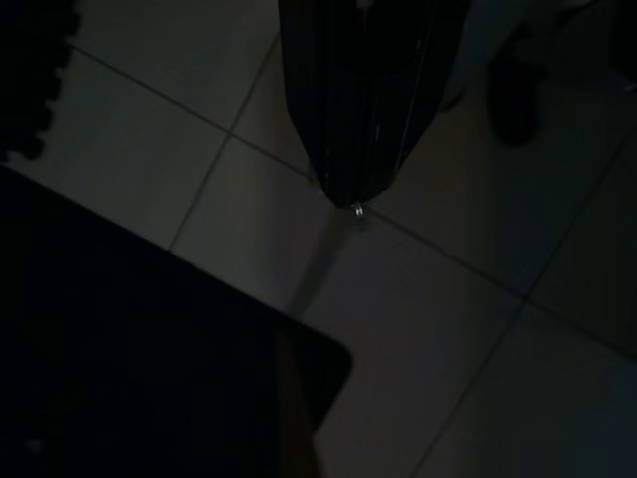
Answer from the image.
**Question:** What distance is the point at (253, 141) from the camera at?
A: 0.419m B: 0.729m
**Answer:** B

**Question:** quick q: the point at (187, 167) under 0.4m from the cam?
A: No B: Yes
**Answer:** A

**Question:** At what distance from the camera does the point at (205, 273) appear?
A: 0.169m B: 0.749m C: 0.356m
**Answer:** B

